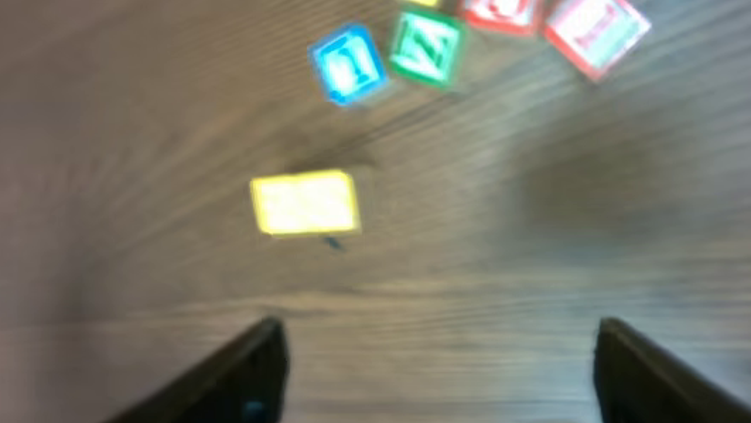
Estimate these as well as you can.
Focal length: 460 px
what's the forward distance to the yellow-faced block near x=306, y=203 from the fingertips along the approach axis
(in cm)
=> Approx. 13.9 centimeters
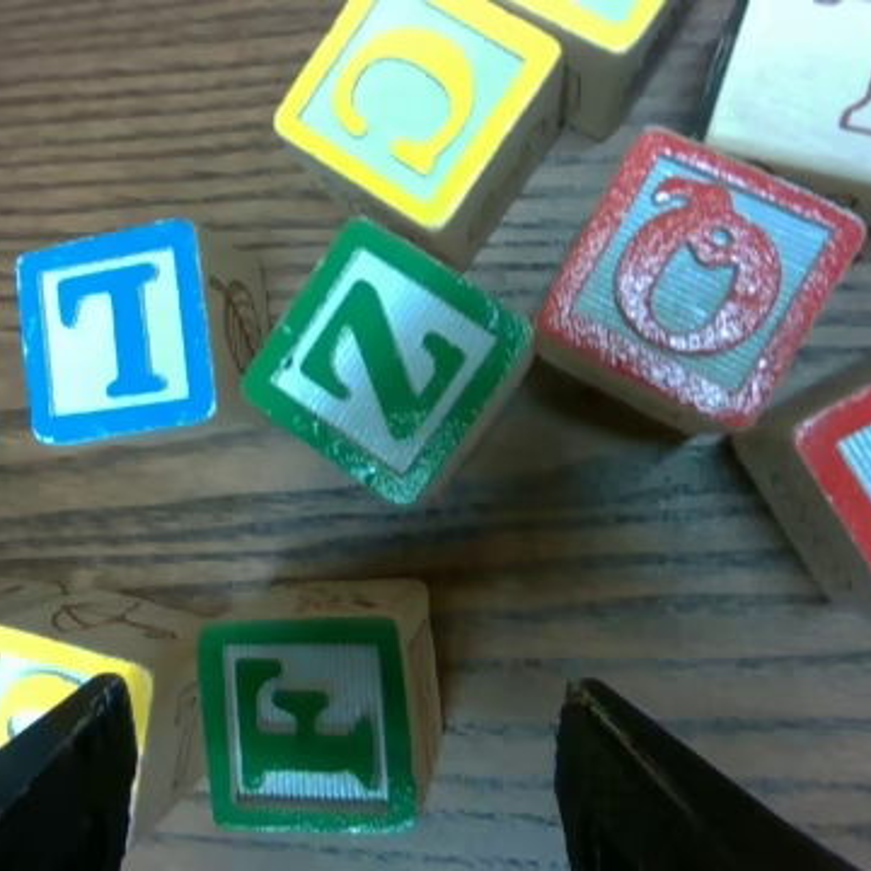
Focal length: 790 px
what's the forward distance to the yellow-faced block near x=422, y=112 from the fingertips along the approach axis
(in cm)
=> Approx. 4.2 centimeters
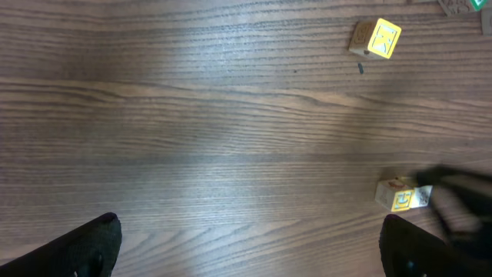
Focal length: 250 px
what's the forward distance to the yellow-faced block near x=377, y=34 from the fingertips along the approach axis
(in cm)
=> Approx. 18.3 centimeters
